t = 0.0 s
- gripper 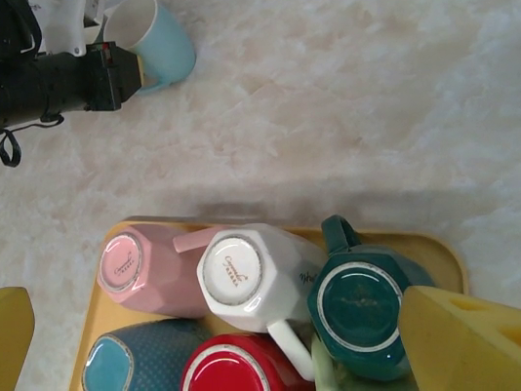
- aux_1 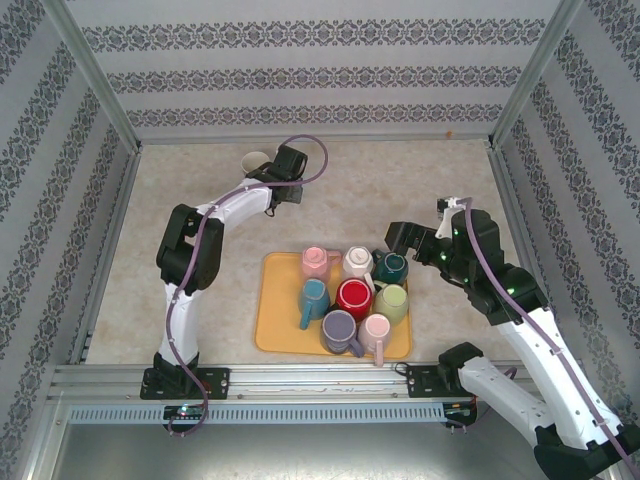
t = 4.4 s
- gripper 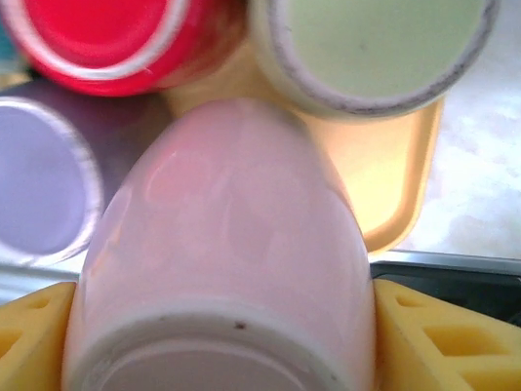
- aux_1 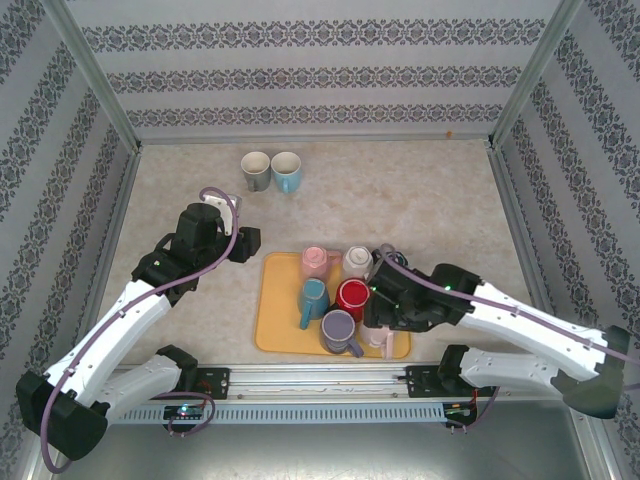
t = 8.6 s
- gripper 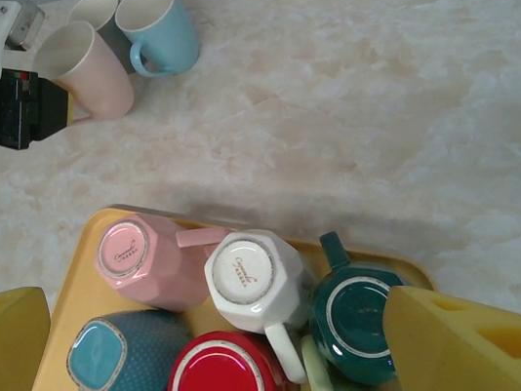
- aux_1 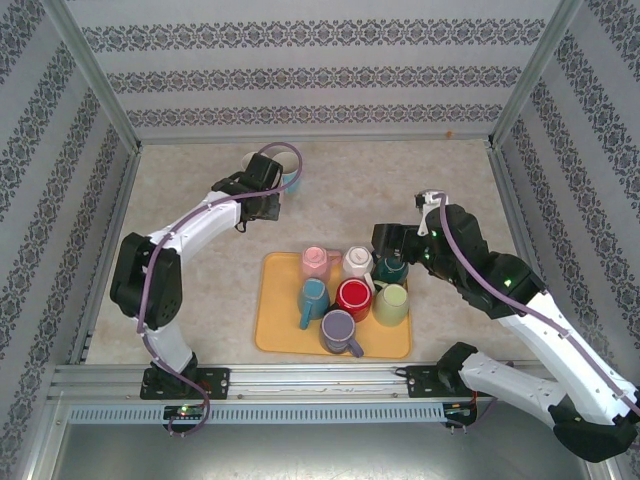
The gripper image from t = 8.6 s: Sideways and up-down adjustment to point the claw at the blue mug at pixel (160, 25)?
It needs 6.2 cm to the left and 2.0 cm up.
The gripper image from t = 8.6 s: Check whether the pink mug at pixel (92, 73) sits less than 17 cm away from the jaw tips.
no
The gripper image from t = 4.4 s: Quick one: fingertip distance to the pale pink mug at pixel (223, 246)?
Close to 2.8 cm.
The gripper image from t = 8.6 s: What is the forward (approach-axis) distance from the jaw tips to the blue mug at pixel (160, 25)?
Something like 40.8 cm.
